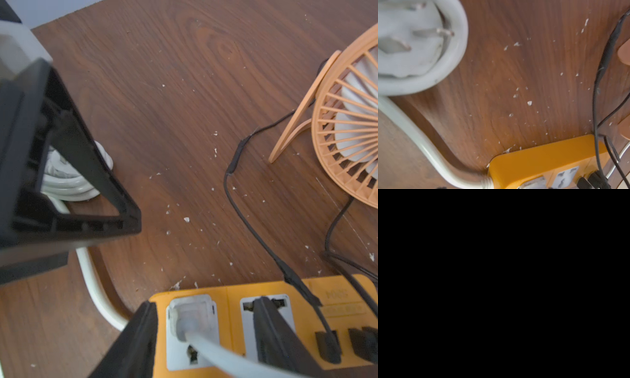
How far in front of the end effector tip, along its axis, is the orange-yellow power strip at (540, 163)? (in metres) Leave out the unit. 0.060
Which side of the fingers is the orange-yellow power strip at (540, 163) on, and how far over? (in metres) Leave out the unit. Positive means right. 0.046
